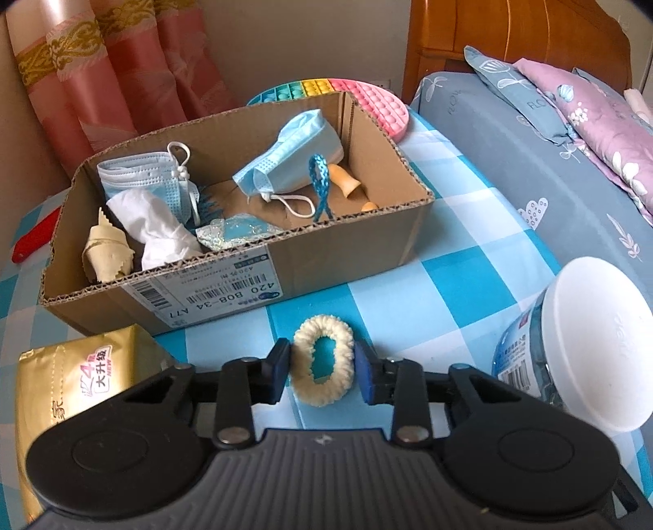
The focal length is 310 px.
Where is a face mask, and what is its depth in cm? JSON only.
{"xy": [280, 172], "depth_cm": 19.4}
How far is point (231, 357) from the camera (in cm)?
16.9
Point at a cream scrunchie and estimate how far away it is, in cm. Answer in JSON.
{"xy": [318, 394], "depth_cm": 14.4}
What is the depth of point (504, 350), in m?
0.150
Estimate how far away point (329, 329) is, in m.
0.158
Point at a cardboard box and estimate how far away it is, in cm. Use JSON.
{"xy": [314, 256], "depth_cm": 15.8}
